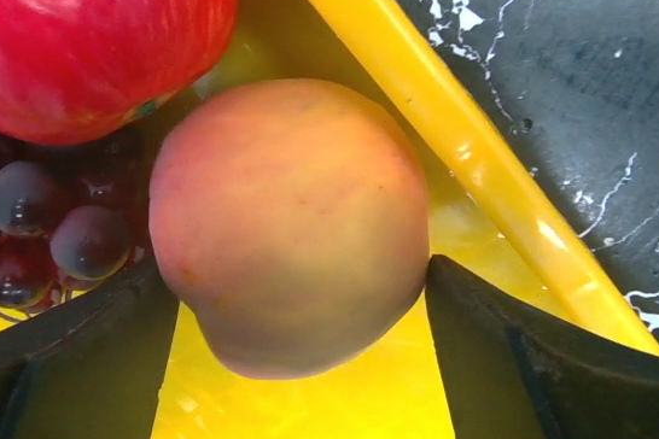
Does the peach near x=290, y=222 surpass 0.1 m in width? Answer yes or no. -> no
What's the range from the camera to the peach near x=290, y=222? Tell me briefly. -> Seen from the camera, the peach near x=290, y=222 lies at a depth of 0.11 m.
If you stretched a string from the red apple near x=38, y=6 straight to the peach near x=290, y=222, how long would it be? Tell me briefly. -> The estimated distance from the peach near x=290, y=222 to the red apple near x=38, y=6 is 0.06 m.
